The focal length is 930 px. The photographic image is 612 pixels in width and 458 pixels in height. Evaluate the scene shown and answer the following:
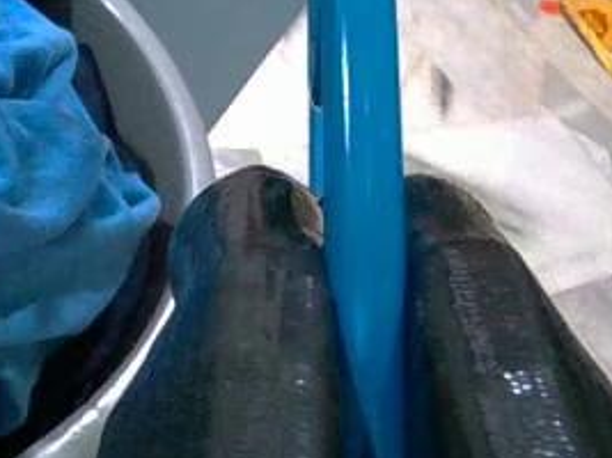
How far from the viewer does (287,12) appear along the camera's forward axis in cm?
47.7

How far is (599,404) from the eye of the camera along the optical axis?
6.6cm

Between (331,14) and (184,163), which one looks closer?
(331,14)

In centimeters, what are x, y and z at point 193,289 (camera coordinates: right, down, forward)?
(-0.9, 0.5, 7.5)

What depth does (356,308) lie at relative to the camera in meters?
0.076

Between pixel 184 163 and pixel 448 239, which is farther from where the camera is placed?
pixel 184 163

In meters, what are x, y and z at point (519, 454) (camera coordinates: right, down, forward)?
(0.014, 0.015, 0.062)

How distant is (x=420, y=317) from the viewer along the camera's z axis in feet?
0.240

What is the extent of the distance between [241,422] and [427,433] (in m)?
0.014

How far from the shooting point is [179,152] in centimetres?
37.3

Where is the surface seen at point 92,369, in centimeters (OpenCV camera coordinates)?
(-6.7, 4.4, 29.4)

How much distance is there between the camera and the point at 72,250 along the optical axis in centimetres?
27.0

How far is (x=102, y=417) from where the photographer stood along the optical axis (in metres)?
0.275

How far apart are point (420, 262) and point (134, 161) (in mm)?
321

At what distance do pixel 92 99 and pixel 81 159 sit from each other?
11.4 cm

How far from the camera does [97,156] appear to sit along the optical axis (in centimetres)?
28.9

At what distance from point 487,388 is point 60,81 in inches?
10.77

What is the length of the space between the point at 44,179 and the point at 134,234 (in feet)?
0.137

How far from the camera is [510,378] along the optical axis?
0.066 m

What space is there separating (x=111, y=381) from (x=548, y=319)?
0.231m
